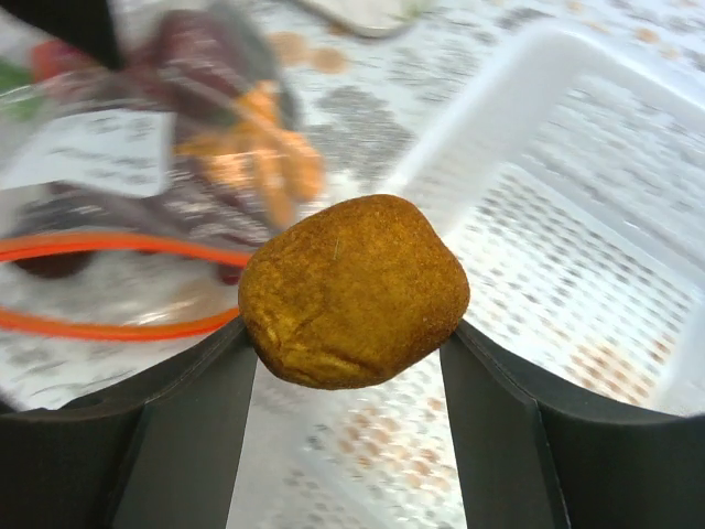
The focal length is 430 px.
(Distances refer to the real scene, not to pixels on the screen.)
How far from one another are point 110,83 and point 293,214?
0.472 ft

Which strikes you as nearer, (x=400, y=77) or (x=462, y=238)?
(x=462, y=238)

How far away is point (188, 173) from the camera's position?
25.6 cm

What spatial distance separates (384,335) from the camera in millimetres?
112

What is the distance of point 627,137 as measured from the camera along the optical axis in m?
0.37

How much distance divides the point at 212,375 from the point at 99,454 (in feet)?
0.14

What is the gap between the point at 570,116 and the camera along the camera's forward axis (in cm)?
37.5

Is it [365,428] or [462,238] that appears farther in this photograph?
[462,238]

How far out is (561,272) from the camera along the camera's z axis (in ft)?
1.07

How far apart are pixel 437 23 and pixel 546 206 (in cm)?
20.1

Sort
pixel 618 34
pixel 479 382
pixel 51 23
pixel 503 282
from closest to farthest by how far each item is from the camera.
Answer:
pixel 479 382, pixel 51 23, pixel 503 282, pixel 618 34

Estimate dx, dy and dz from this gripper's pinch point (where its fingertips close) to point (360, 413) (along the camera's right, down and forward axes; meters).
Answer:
(0.007, 0.076, 0.137)

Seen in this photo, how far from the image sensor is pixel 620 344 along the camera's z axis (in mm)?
312

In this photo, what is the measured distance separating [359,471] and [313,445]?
0.110ft

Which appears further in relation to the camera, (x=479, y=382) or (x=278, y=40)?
(x=278, y=40)

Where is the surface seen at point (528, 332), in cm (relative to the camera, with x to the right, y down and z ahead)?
(12.6, 4.5, 31.1)

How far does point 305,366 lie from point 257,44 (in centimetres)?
27.8

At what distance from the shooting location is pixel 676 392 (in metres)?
0.30

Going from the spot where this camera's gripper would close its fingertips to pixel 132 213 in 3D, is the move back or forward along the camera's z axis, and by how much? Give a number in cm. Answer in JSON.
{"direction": "forward", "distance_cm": 7.1}

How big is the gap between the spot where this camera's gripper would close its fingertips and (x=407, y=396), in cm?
16.2

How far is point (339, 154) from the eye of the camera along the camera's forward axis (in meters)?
0.35

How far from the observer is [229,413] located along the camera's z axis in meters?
0.11

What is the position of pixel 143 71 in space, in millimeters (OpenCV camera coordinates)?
(-136, -128, 278)

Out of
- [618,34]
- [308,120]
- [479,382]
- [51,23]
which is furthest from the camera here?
[618,34]

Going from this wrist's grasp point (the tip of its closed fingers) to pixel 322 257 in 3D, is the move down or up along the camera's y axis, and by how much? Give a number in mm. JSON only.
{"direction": "up", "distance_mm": 22}

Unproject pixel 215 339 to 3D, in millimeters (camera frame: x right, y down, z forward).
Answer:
(-37, 19, 116)

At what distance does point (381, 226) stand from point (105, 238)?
0.523 feet
